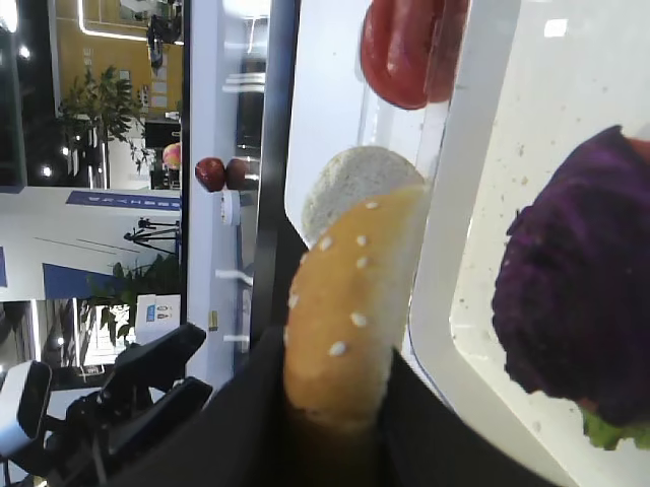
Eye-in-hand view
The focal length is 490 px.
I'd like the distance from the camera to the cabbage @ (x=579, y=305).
0.157m.
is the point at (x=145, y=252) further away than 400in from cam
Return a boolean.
False
